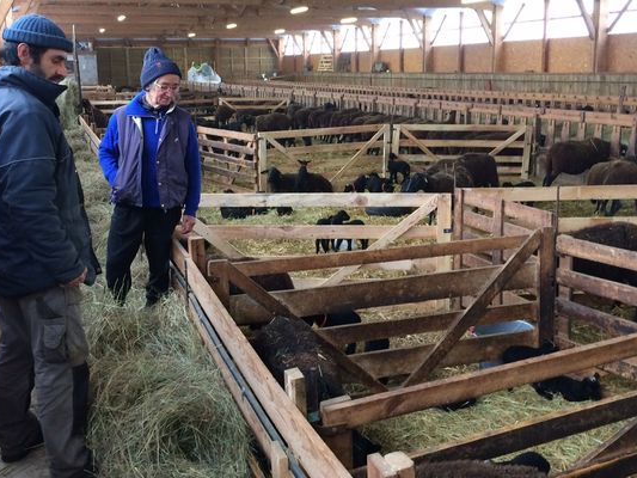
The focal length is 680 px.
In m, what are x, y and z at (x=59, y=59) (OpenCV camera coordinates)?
(-1.32, -0.91, 3.42)

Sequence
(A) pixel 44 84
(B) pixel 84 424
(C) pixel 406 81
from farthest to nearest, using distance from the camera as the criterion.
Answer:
(C) pixel 406 81, (B) pixel 84 424, (A) pixel 44 84

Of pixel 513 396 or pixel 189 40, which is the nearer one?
pixel 513 396

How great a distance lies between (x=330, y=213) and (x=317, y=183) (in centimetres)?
57

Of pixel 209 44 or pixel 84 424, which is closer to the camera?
pixel 84 424

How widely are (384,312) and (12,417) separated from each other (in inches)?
144

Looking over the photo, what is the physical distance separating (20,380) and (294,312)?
69.7 inches

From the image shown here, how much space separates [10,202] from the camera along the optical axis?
3148 mm

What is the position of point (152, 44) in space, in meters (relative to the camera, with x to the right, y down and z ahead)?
(-13.45, -15.72, 54.49)

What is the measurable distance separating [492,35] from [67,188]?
2917cm

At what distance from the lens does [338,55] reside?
47.8 metres

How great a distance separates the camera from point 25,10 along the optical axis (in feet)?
45.4

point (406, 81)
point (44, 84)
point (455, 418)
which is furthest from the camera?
point (406, 81)

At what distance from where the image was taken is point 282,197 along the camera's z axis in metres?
6.93

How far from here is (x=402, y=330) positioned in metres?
5.05

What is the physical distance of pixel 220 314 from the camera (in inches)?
147

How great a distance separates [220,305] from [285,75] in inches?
1954

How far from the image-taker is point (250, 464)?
3.26 meters

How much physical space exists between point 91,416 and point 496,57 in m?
29.0

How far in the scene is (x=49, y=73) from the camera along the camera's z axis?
3.39 meters

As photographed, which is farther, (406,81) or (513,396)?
(406,81)

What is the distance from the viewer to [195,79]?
38.9 metres

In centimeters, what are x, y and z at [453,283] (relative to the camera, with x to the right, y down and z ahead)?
(102, 34, 513)
